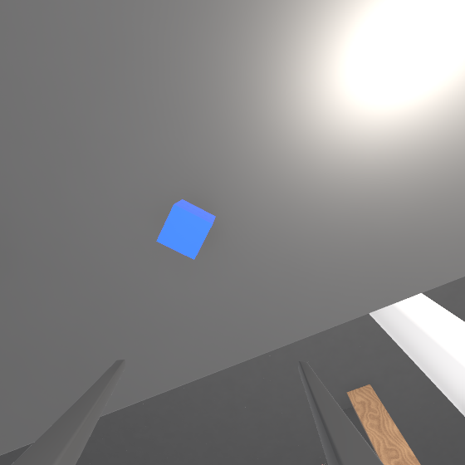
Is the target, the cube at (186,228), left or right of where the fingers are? left
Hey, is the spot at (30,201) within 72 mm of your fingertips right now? no
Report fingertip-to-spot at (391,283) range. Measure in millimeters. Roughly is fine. 153
